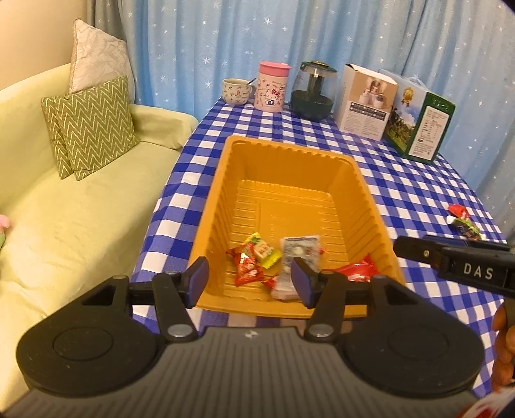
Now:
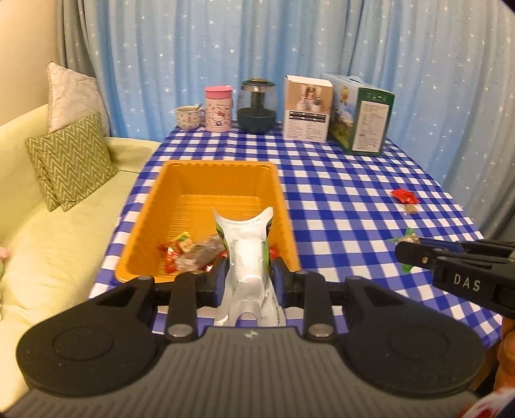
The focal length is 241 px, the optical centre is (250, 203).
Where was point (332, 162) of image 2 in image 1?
[392, 164]
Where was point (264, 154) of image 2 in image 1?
[324, 144]
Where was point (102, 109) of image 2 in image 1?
[130, 74]
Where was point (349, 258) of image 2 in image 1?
[423, 273]
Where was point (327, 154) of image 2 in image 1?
[385, 154]
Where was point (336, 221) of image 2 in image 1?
[407, 230]
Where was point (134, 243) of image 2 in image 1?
[206, 246]
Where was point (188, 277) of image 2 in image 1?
on the gripper
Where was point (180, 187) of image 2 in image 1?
[242, 170]
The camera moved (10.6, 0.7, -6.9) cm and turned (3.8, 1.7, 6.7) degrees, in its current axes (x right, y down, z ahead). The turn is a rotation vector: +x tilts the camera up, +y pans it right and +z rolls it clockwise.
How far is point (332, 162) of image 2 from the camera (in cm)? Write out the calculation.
Match in image 1: (392, 164)
Lens distortion: too large to triangulate
Depth ≈ 59.1 cm
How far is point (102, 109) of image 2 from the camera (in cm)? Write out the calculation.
Match in image 1: (130, 74)
Lens distortion: too large to triangulate
Depth ≈ 107.0 cm
